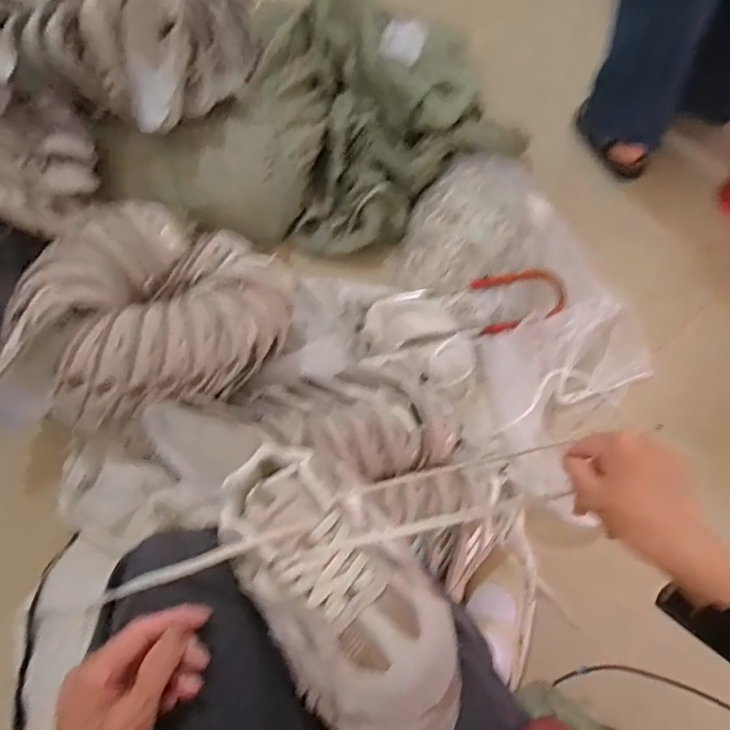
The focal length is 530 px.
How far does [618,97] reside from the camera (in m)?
1.076

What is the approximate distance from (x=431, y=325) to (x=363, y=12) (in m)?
0.670

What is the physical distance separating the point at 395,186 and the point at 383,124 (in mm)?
175

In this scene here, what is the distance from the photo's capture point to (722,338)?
123.6 centimetres

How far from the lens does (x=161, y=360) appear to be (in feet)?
2.607

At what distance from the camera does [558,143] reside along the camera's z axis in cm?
137.5

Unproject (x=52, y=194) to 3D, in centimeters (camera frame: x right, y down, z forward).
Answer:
(-52.3, -28.0, 97.4)

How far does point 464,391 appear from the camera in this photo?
912 millimetres

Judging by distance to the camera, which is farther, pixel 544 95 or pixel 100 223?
pixel 544 95

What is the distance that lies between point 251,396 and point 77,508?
0.335 m

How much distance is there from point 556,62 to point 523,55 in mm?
80

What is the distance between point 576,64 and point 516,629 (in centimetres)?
126.1

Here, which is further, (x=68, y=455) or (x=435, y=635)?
(x=68, y=455)

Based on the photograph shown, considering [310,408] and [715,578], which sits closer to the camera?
[715,578]

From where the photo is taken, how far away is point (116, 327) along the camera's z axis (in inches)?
31.68

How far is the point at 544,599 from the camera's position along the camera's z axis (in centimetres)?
74.6

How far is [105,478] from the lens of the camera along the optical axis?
2.833 feet

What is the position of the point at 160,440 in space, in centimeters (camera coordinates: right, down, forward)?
(-30.6, 12.1, 82.6)

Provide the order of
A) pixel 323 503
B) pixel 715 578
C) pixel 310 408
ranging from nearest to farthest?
pixel 715 578
pixel 323 503
pixel 310 408

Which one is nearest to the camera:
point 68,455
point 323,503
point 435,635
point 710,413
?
point 435,635

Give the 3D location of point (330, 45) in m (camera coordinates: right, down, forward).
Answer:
(-0.063, -0.641, 1.159)

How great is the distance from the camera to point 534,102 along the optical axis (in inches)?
53.21

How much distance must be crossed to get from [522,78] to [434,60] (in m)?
0.318
